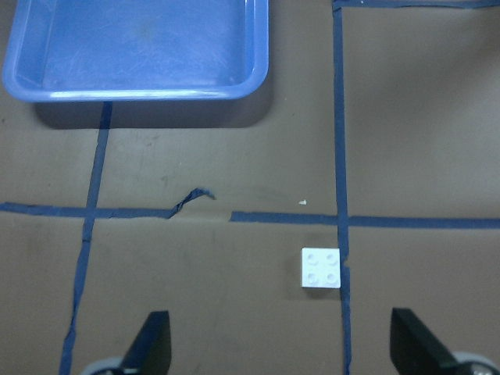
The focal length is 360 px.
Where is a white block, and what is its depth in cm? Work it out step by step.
Location: (320, 261)
Edge pixels: (321, 248), (321, 287)
Apparent size = 287 - 248 = 39 px
Actual size: about 3.2 cm
Depth = focal length * actual size / apparent size = 360 * 3.2 / 39 = 29.5 cm
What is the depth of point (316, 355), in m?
0.304
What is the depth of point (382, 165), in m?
0.347
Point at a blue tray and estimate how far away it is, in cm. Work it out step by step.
Location: (75, 50)
Edge pixels: (7, 50), (267, 50)
Apparent size = 267 - 7 = 260 px
Actual size: about 26.0 cm
Depth = focal length * actual size / apparent size = 360 * 26.0 / 260 = 36.0 cm
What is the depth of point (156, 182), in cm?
35.0
